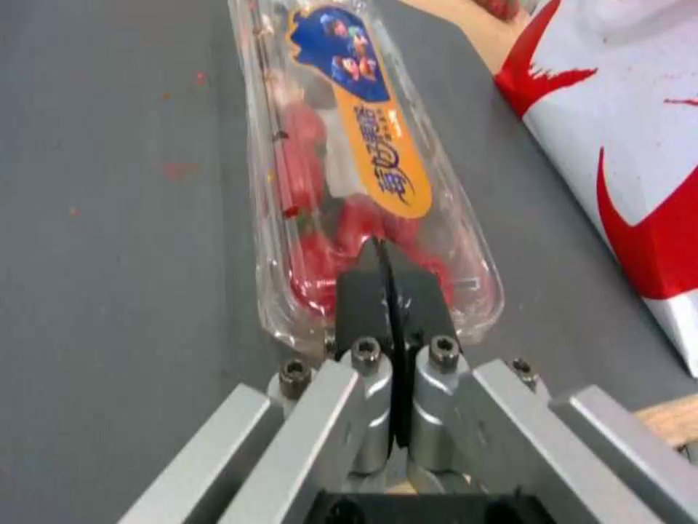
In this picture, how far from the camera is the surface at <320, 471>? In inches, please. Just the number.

2.6

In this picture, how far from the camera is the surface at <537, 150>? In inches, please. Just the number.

13.0

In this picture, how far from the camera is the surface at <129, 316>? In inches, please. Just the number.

4.9

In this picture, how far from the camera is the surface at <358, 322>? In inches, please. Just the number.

4.0

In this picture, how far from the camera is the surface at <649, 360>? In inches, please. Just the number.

8.9

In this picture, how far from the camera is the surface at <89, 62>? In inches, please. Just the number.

6.9

